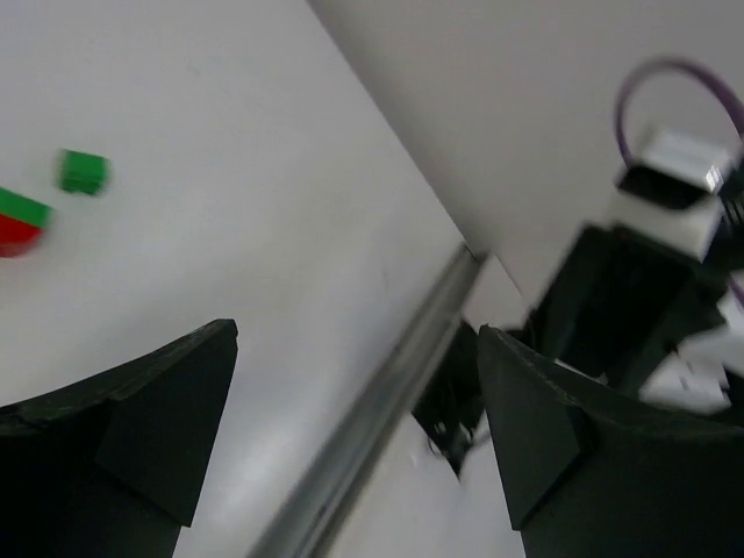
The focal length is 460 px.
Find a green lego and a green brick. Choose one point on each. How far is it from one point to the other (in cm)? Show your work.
Green lego: at (84, 173), depth ≈ 36.4 cm
Green brick: at (21, 208), depth ≈ 32.3 cm
Offset in the image plane ≈ 4.0 cm
Depth offset = 36.4 - 32.3 = 4.1 cm
Distance = sqrt(offset in the image plane^2 + depth offset^2) = sqrt(4.0^2 + 4.1^2) = 5.7 cm
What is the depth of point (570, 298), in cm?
26.0
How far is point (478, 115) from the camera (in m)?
0.722
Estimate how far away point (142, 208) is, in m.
0.419
